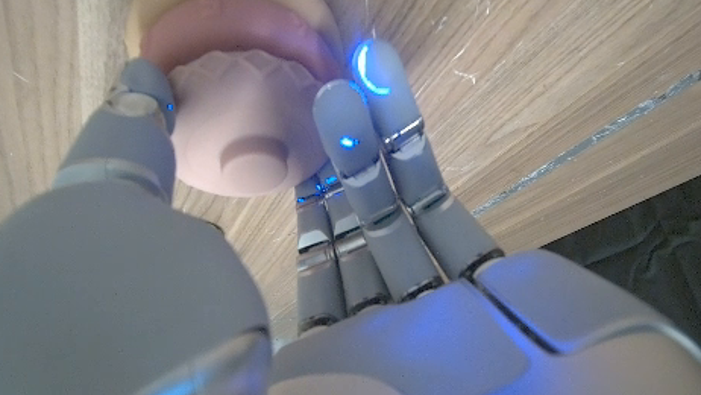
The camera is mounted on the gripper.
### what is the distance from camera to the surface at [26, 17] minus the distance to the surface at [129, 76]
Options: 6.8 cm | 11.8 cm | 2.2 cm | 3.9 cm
3.9 cm

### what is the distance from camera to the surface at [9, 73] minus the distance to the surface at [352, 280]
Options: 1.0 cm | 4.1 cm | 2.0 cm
4.1 cm

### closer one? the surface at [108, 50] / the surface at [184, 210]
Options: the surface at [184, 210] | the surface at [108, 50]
the surface at [108, 50]

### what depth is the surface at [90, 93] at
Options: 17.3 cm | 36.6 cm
17.3 cm

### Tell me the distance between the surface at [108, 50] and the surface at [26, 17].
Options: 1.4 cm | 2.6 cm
2.6 cm

